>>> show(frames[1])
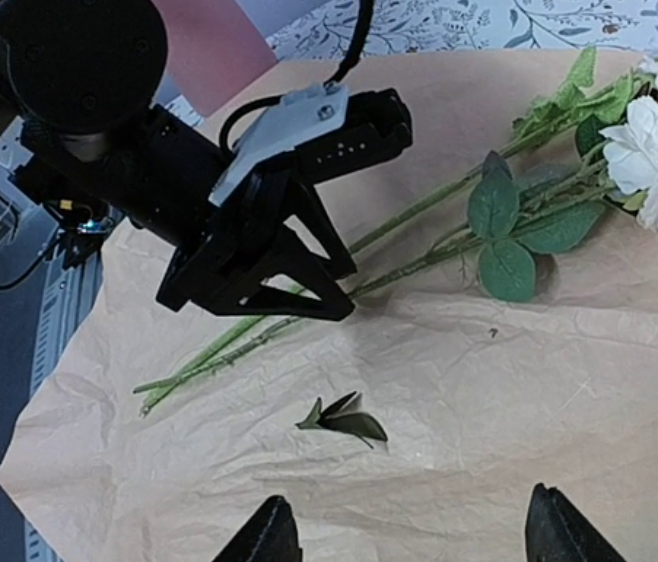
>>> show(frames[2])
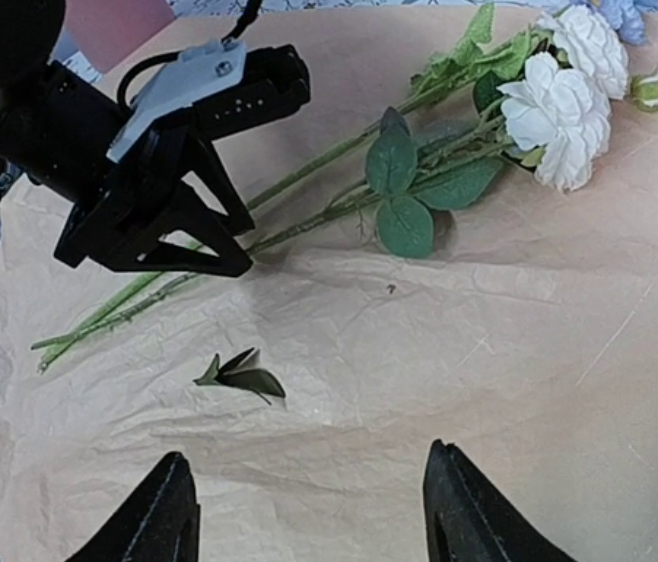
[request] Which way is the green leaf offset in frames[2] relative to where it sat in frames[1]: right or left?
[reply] left
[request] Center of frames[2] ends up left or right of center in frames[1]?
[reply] right
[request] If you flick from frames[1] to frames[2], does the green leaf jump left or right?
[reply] left
